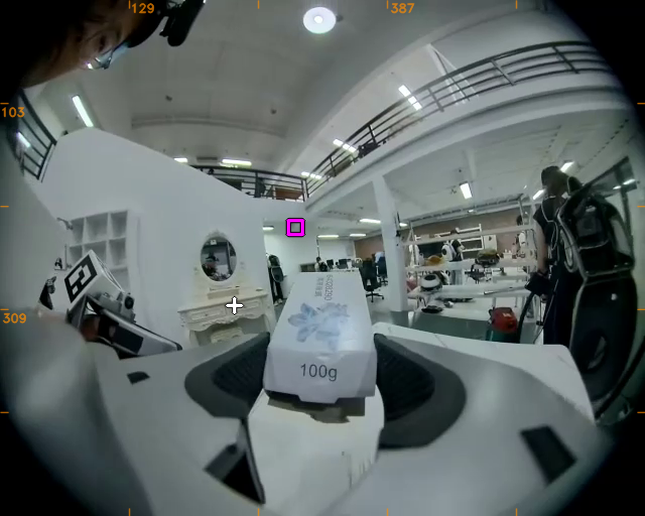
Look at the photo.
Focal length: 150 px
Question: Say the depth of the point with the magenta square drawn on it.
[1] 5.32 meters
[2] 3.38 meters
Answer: 1

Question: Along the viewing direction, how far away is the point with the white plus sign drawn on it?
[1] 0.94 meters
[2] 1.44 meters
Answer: 2

